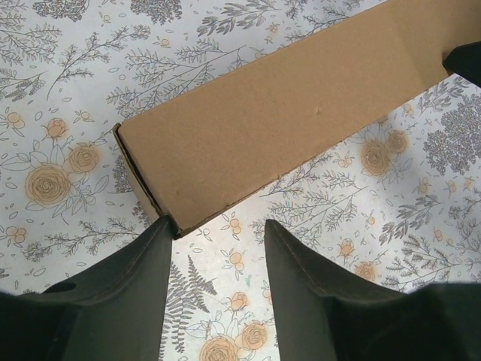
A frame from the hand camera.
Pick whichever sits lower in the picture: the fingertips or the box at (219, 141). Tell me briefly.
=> The fingertips are lower in the picture.
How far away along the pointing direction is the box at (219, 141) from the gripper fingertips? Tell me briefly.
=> Around 0.035 m to go.
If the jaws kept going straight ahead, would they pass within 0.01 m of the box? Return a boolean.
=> false
